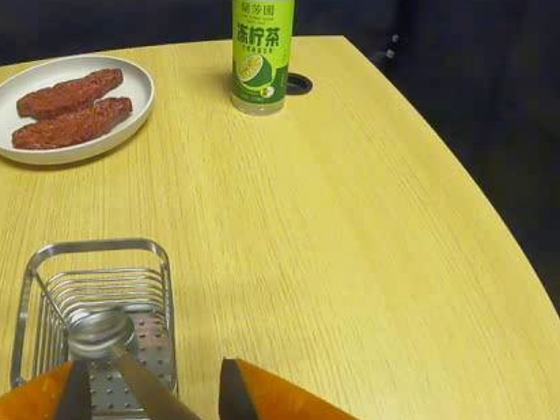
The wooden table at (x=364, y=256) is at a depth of 0.341 meters.
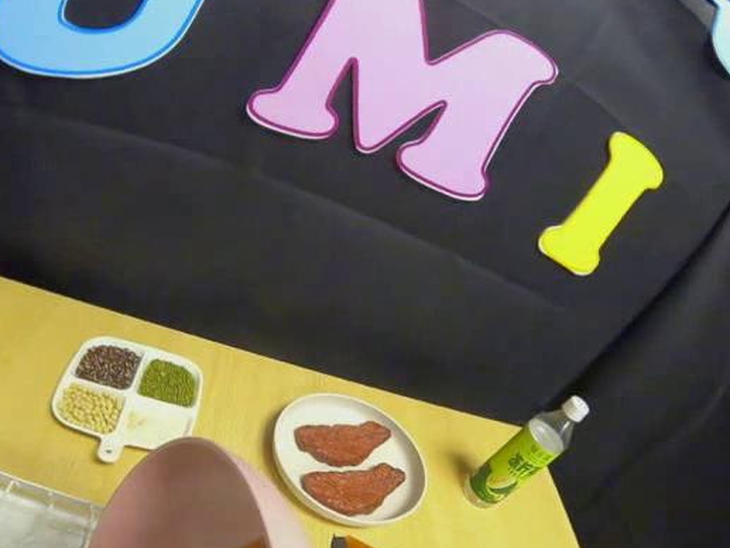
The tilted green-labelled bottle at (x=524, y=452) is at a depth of 0.496 meters.
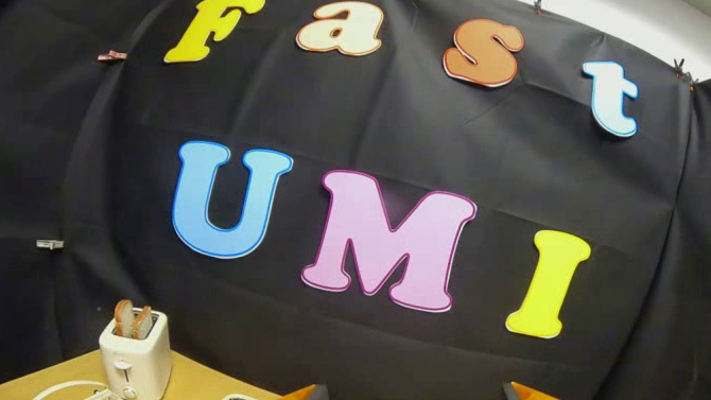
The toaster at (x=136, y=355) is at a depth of 0.502 meters.
